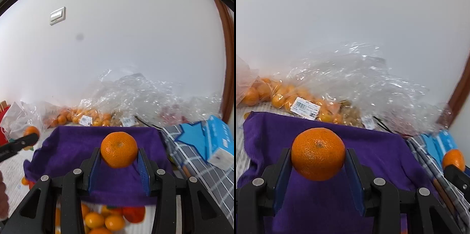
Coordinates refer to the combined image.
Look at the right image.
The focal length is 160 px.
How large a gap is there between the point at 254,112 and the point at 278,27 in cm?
21.5

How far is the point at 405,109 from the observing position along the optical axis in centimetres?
49.5

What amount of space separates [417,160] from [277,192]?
0.33m

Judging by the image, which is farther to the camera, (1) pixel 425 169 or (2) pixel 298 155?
(1) pixel 425 169

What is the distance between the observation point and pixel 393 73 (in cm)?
47.6

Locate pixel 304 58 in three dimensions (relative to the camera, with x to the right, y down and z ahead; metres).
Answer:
(-0.118, -0.150, 0.360)

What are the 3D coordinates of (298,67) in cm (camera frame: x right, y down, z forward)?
(-13.2, -12.5, 35.9)

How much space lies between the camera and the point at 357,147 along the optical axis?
32.7 cm

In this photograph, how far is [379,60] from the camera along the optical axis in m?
0.43

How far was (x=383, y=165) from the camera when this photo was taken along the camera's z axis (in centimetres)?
31.2

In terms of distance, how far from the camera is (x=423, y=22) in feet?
1.32

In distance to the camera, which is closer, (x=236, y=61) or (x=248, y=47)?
(x=236, y=61)

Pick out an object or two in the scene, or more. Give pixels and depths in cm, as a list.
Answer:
- purple cloth [384, 157]: 34.2 cm
- mandarin [318, 154]: 10.2 cm

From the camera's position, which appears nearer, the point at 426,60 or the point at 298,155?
the point at 298,155

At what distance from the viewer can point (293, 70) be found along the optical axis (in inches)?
13.78

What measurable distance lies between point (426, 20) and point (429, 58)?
13.9cm

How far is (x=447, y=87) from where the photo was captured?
23.61 inches

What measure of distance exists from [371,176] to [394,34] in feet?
1.42
